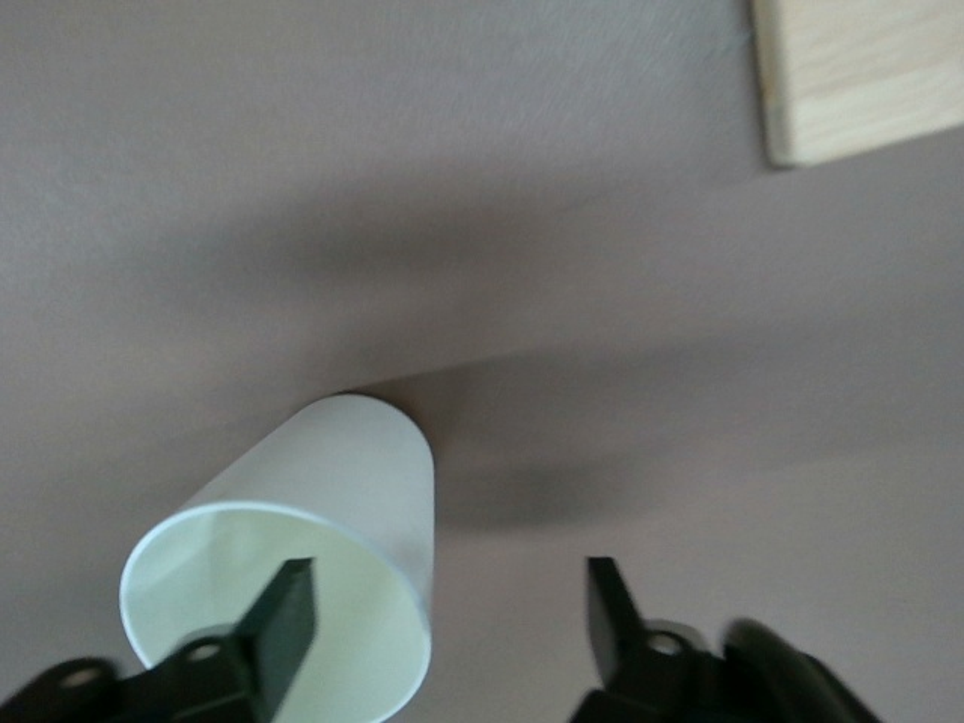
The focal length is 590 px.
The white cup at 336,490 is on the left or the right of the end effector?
left
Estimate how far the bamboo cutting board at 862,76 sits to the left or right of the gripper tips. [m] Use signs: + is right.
+0.107
